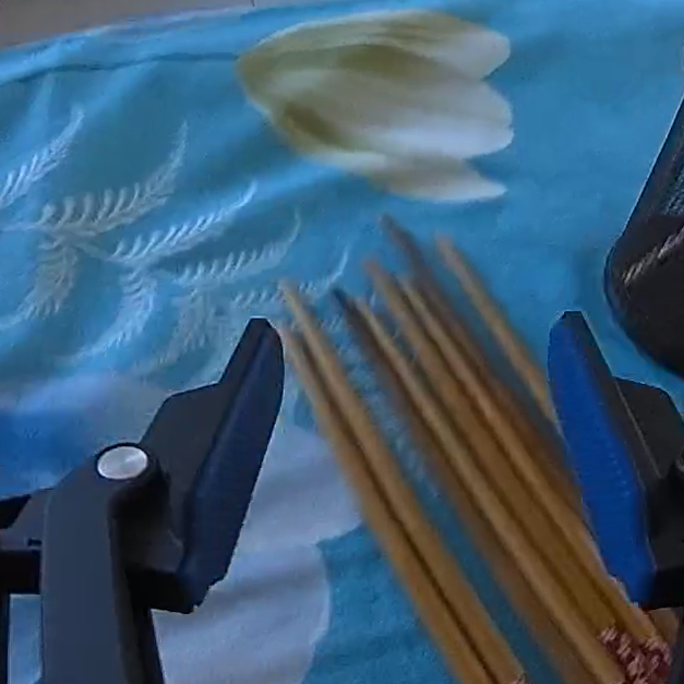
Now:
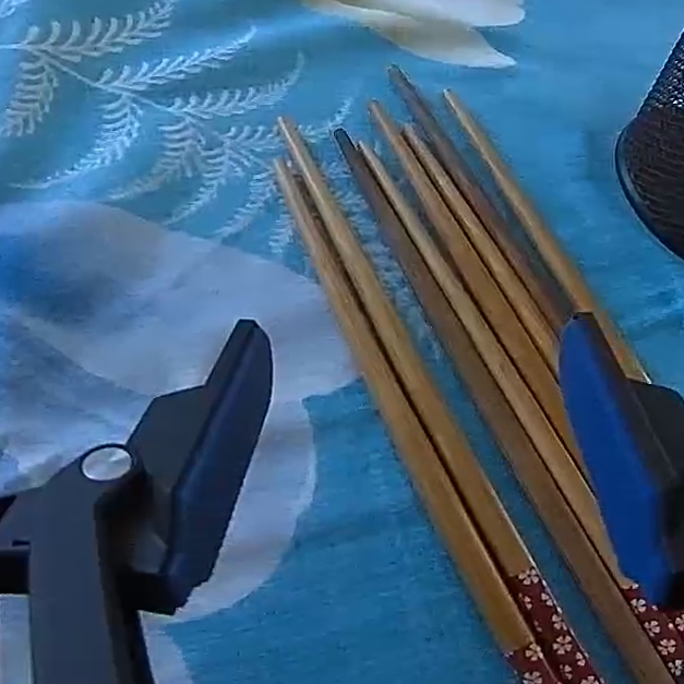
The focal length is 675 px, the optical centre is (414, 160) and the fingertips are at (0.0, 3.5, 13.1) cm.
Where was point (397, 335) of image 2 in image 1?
[395, 481]
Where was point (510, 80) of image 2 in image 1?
[500, 210]
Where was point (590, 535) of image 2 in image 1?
[573, 644]
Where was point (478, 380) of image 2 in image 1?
[469, 515]
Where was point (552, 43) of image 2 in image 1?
[542, 162]
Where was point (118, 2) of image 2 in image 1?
[124, 172]
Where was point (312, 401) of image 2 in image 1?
[325, 544]
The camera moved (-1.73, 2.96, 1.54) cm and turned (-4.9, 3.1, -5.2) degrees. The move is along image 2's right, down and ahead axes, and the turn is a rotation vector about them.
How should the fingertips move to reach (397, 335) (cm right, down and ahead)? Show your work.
In image 1: (395, 481)
Lens distortion: too large to triangulate
Estimated depth ≈ 16.3 cm
Right of the camera = (x − centre x) × depth ÷ focal length = (397 − 414) × 16.3 ÷ 675 = -0.4 cm
Down from the camera = (y − centre y) × depth ÷ focal length = (335 − 160) × 16.3 ÷ 675 = 4.2 cm
From the fingertips = (right, down, depth) − fingertips = (-0.4, 4.2, 16.3) − (0.0, 3.5, 13.1) = (-0.4, 0.7, 3.2) cm
Between the fingers? no
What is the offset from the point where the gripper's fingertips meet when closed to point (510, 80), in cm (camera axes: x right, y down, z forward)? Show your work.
In image 1: (500, 210)
Lens distortion: small
With the camera's turn undone = (500, 210) rotated by (4.9, -3.1, 5.2) degrees = (461, 158)
Shift in y = 158 − 80 = 78 px
Pixels from centre = 158 − 160 = -2 px
Depth = (focal length × move down − pixels from centre × move ahead) ÷ shift = (675 × 2.96 − (-2) × 1.54) ÷ 78 = (1998 − (-3.08)) ÷ 78 = 2001.08 ÷ 78 = 25.7 cm
Right of the camera = (x − centre x) × depth ÷ focal length = (510 − 414) × 25.7 ÷ 675 = 3.7 cm
Down from the camera = (y − centre y) × depth ÷ focal length = (80 − 160) × 25.7 ÷ 675 = -3.0 cm
From the fingertips = (right, down, depth) − fingertips = (3.7, -3.0, 25.7) − (0.0, 3.5, 13.1) = (3.7, -6.5, 12.6) cm
Between the fingers? no
